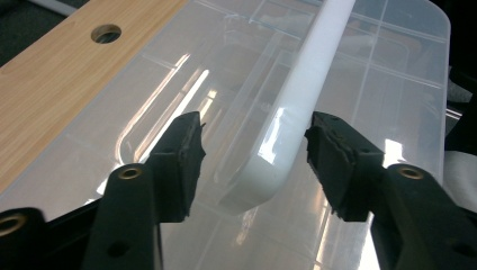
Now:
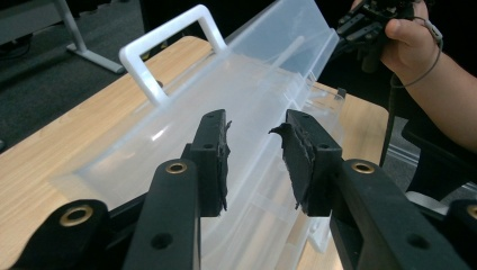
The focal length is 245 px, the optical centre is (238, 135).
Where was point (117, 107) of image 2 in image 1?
[58, 68]
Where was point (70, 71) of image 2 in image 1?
[21, 23]
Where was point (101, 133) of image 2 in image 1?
[38, 108]
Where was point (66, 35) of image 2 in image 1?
out of view
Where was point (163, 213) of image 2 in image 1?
on the gripper
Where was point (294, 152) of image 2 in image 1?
on the gripper
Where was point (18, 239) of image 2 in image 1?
out of view
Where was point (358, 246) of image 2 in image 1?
on the gripper
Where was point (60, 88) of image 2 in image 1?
[13, 45]
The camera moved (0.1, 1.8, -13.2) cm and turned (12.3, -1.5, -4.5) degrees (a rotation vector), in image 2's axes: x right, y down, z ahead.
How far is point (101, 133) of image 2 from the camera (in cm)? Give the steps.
Match in image 1: (38, 108)
Lens distortion: small
With the camera's turn undone = (38, 108) rotated by (-12.3, 1.5, 4.5) degrees = (50, 146)
Parallax in x = 50 - 101 = -51 px
Pixels from centre = 50 - 238 = -188 px
Depth = (focal length · move right - pixels from centre · move ahead) / parallax = (245 · 0.1 - (-188) · (-13.2)) / (-51) = (24.5 - 2481.6) / (-51) = -2457.1 / (-51) = 48.2 cm
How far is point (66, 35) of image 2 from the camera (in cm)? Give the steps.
Match in image 1: out of view, so can't triangulate
Depth by eye ≈ 185.9 cm
